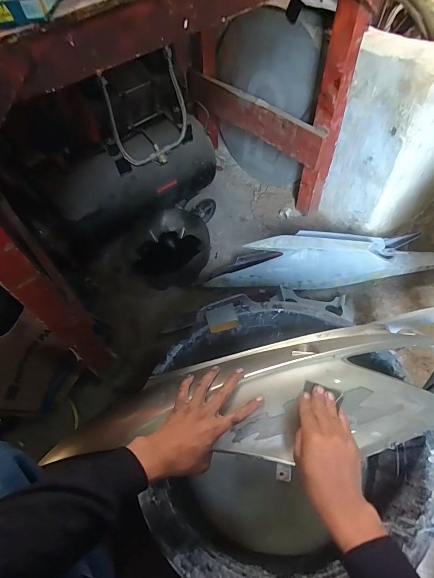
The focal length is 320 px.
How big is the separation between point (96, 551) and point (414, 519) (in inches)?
18.82

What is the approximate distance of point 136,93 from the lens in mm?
743

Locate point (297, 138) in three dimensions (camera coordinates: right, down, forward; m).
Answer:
(0.205, -0.385, 0.849)

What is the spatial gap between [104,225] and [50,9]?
59.2cm

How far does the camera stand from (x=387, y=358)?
54.6 cm

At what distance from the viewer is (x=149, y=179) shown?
866 millimetres

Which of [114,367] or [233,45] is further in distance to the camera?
[233,45]

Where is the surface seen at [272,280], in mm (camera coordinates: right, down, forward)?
(154, -20, 888)

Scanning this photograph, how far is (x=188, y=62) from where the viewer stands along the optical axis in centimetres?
106.5

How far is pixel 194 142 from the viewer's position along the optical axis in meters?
0.904

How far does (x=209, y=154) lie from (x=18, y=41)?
0.674 metres

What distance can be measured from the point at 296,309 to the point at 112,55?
46.7 centimetres

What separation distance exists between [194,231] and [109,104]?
16.23 inches

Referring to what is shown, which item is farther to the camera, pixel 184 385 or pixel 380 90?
pixel 380 90

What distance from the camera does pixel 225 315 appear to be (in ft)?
1.925

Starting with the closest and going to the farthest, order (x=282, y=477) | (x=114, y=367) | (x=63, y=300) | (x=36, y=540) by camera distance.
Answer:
(x=36, y=540), (x=282, y=477), (x=63, y=300), (x=114, y=367)

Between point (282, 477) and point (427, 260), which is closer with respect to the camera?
point (282, 477)

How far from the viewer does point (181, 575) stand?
406mm

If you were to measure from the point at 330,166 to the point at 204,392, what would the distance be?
749mm

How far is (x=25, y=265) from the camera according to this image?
1.471ft

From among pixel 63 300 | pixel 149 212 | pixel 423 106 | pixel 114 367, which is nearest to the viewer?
pixel 63 300

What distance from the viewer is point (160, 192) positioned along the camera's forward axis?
0.906 meters

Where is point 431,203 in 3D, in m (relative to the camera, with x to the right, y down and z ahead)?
(0.682, -0.269, 1.045)
